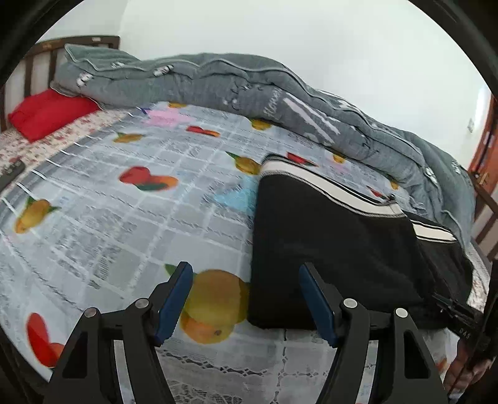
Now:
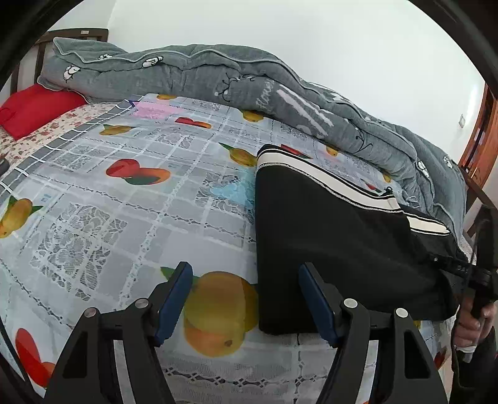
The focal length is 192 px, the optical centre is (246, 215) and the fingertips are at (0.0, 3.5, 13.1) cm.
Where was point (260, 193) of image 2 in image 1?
[262, 200]
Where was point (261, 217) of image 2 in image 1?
[261, 222]
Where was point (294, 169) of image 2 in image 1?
[295, 178]
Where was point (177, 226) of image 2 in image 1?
[181, 229]
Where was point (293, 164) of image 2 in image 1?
[295, 172]
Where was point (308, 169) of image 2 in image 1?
[310, 177]
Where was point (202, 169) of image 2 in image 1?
[208, 177]
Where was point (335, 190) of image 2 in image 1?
[336, 197]
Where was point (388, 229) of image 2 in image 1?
[390, 236]
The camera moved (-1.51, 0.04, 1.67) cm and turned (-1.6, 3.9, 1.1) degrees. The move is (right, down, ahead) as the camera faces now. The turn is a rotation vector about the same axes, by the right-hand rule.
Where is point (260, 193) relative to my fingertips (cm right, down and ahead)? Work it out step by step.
Match in image 1: (262, 200)
Lens distortion: too large to triangulate
Depth ≈ 18.7 cm
Right of the camera = (x - centre x) * depth / focal length = (260 - 246) * 18.7 / 192 = 1.4 cm
Down from the camera = (y - centre y) * depth / focal length = (193 - 215) * 18.7 / 192 = -2.1 cm
From the fingertips = (right, down, depth) - fingertips = (1.4, -2.1, 18.7) - (0.0, 3.5, 13.1) = (1.4, -5.6, 5.6) cm
Between the fingers? no
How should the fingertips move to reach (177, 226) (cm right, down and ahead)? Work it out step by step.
Match in image 1: (181, 229)
Lens distortion: too large to triangulate
Depth ≈ 15.6 cm
Right of the camera ≈ -5.8 cm
Down from the camera ≈ 0.9 cm
From the fingertips = (right, down, depth) - fingertips = (-5.8, 0.9, 15.6) - (0.0, 3.5, 13.1) = (-5.8, -2.6, 2.5) cm
Between the fingers? no
